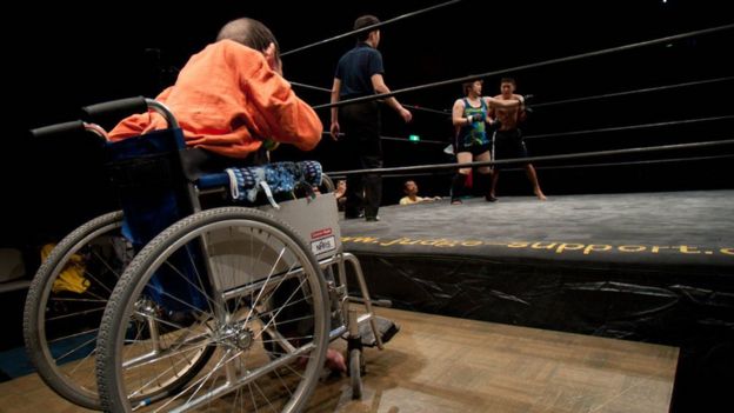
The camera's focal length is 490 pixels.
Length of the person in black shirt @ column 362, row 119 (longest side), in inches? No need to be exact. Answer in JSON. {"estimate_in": 62}
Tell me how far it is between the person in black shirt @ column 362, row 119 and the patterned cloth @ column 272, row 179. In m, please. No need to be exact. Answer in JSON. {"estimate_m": 2.15}
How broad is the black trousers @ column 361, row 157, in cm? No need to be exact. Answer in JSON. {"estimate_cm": 31}
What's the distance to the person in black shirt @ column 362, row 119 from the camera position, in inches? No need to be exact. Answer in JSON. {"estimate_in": 148}
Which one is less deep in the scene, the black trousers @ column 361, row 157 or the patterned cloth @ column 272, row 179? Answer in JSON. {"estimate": "patterned cloth"}
